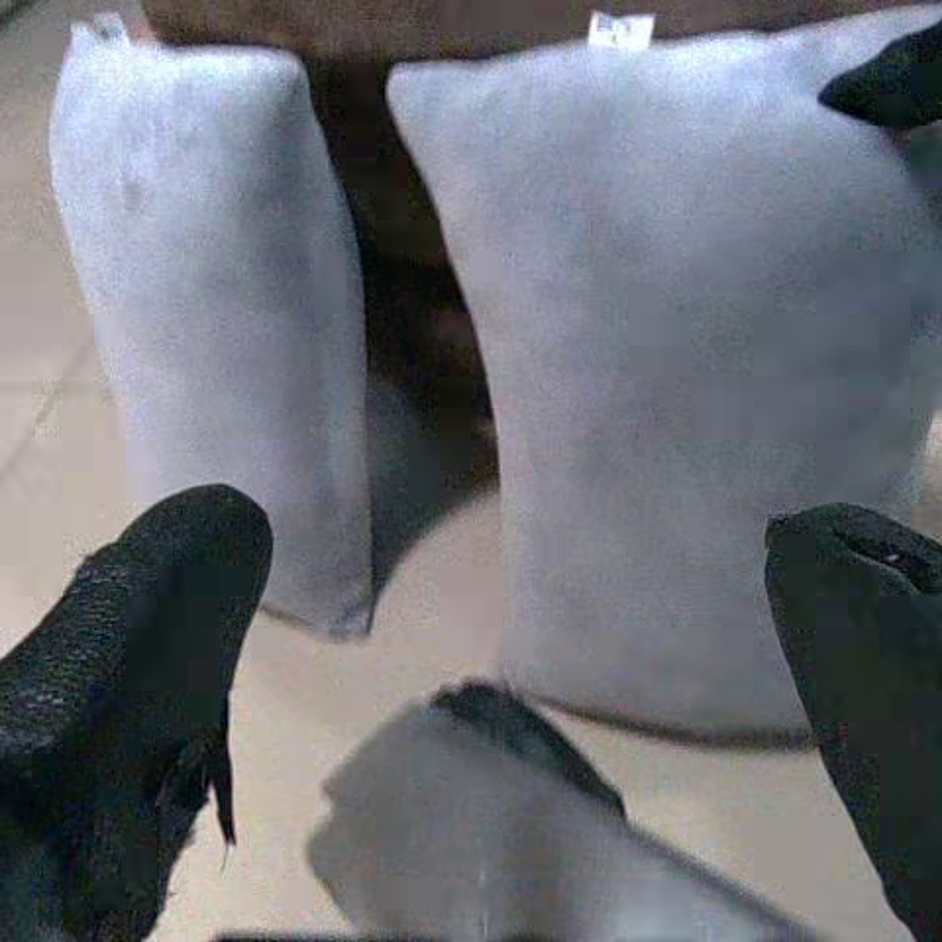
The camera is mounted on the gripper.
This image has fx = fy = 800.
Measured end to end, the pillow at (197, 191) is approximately 40.4 cm.
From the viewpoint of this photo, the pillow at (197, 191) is 41.7 cm away.
